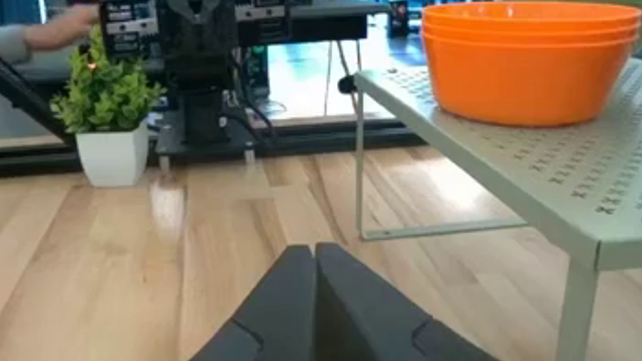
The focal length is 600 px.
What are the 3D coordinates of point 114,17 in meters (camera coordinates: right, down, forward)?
(-0.199, -0.157, 0.552)

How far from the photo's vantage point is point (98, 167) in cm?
65.7

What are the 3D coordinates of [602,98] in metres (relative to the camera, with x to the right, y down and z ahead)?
(0.154, -0.046, 0.343)

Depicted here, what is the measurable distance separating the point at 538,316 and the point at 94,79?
488mm

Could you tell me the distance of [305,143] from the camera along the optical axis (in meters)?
0.782

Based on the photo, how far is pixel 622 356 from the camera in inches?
15.56

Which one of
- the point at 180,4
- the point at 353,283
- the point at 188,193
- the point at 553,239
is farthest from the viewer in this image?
the point at 188,193

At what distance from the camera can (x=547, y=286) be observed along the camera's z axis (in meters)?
0.471

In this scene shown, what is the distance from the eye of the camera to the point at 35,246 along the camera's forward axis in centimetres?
53.4

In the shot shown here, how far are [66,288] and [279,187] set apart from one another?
268mm

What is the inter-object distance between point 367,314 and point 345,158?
68.3 cm

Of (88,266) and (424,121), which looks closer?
(424,121)

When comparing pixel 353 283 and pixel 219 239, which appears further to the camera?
pixel 219 239

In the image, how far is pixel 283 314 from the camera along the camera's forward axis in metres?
0.076

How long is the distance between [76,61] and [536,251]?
19.73 inches

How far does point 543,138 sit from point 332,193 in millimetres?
348

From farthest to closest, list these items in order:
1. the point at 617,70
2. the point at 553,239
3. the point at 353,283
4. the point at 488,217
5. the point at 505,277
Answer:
the point at 488,217 → the point at 505,277 → the point at 617,70 → the point at 553,239 → the point at 353,283

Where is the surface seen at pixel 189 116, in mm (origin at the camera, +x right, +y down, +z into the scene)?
(-165, -80, 733)

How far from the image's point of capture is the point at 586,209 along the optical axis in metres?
0.235

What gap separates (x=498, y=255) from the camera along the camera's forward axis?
518mm

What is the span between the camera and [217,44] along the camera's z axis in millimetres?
553

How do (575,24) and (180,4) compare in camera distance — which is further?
(180,4)

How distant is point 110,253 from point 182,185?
169 mm
